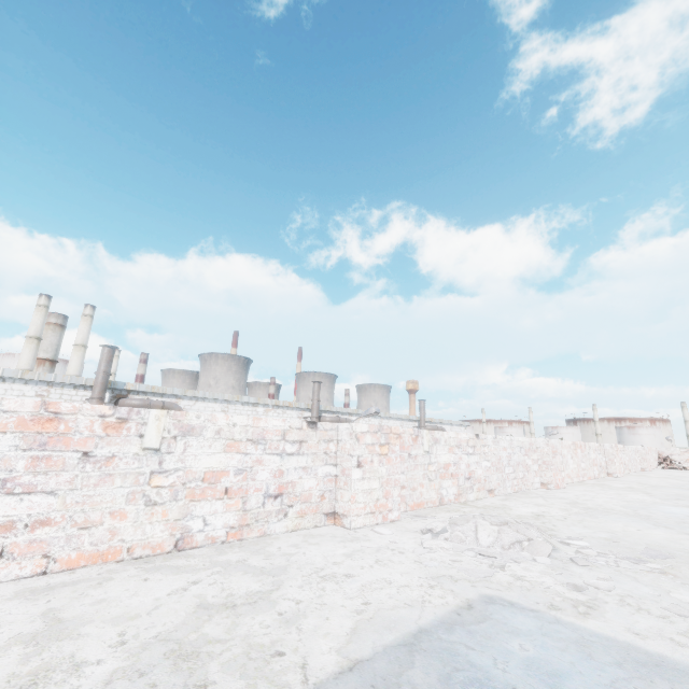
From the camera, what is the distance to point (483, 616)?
1.40 m

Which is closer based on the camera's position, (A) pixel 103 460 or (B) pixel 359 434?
(A) pixel 103 460

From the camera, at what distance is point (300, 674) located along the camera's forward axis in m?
1.01

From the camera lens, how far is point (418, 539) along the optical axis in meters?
2.45

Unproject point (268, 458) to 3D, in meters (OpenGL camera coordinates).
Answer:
(-0.55, -0.82, -2.49)

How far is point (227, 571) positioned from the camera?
1.76 meters

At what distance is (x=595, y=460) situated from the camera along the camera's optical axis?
8109 mm

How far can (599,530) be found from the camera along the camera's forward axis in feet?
9.66

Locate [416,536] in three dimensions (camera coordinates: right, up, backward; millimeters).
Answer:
(525, -1410, -2527)

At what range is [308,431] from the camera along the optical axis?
2.77 meters

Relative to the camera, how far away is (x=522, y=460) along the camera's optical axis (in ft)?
17.7

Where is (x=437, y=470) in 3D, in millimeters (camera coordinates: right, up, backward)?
(1039, -1411, -3844)

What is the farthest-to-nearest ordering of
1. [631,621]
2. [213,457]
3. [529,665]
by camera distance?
[213,457], [631,621], [529,665]

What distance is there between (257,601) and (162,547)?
85 centimetres

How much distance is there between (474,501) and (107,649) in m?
3.99

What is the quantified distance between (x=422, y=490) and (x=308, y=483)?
59.2 inches

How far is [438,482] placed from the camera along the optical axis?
3820 mm

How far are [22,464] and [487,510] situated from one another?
3.80m

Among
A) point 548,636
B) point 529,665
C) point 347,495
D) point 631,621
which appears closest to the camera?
point 529,665

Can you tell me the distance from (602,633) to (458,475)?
2.87 meters

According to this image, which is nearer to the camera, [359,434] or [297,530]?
[297,530]

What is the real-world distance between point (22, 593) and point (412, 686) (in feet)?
5.27

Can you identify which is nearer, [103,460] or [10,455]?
[10,455]
